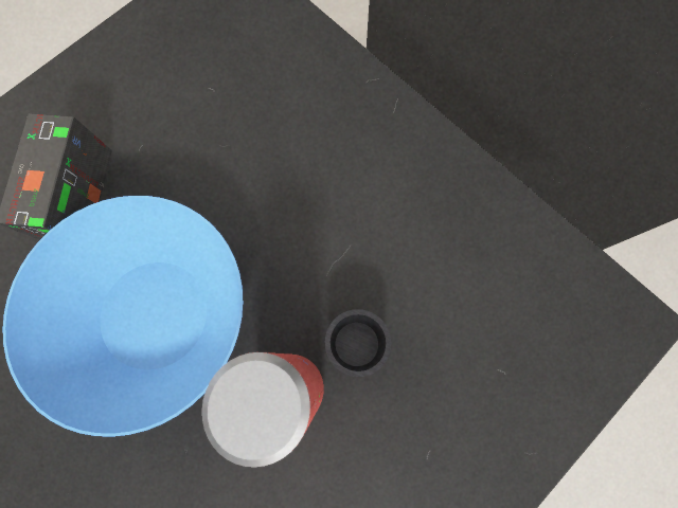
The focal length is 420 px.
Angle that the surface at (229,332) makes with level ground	55 deg
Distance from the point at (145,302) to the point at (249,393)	18 centimetres
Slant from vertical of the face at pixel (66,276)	41 deg
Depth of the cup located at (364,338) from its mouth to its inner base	4 centimetres
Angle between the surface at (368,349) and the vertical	90 deg
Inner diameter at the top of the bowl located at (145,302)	16 centimetres
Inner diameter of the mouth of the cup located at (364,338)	4 centimetres
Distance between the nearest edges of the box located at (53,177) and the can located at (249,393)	19 centimetres
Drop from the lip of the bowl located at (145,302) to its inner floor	5 centimetres
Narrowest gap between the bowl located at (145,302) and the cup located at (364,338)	6 centimetres
